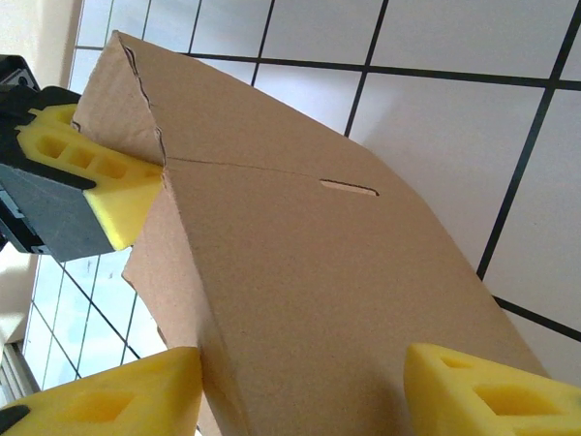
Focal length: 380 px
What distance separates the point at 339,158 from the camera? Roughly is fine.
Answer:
16 cm
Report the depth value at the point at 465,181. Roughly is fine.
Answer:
19 cm
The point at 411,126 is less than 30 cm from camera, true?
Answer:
yes
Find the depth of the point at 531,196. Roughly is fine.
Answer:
17 cm
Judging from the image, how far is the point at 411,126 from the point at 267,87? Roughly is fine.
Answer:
12 cm
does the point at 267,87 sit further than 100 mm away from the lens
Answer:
yes
